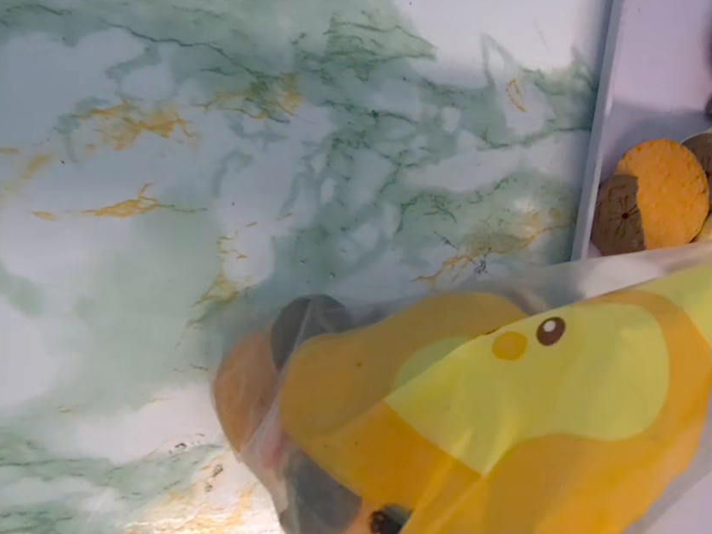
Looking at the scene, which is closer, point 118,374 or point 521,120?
point 118,374

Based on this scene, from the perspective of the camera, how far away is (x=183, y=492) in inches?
7.89

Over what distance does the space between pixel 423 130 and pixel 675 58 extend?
118 mm

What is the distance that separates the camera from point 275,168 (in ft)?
0.664

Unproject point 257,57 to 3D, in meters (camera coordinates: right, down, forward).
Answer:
(-0.029, -0.062, 0.199)

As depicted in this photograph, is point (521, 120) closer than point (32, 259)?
No

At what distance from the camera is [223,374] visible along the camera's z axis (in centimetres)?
19.8

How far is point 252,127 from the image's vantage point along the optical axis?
0.657 ft

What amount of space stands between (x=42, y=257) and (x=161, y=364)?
1.71 inches

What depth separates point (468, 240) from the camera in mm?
221

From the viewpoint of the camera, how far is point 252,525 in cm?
20.7

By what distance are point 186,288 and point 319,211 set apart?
49 millimetres

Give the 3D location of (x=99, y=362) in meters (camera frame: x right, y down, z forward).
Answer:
(-0.077, 0.029, 0.192)

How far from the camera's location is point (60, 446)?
191mm

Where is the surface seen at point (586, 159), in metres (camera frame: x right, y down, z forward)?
(0.096, -0.041, 0.231)

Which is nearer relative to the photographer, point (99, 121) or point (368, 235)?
point (99, 121)

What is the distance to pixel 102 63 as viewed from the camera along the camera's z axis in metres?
0.190

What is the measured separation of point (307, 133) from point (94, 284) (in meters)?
0.080

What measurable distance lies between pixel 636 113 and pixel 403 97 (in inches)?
3.99

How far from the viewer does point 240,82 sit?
0.199 meters

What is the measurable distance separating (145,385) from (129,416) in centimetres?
1.0
